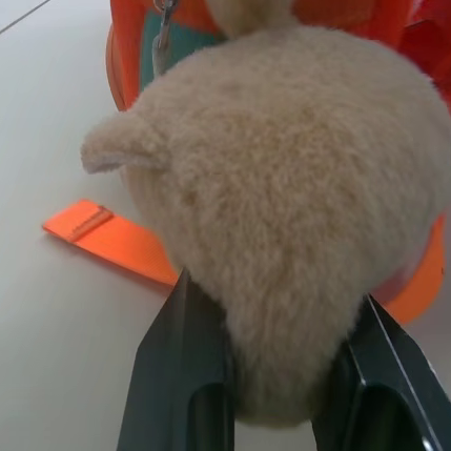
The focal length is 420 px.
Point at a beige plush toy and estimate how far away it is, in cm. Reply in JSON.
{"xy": [284, 213], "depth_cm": 6.0}
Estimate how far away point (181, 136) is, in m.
0.07
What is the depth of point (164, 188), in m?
0.07
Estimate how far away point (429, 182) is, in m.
0.07
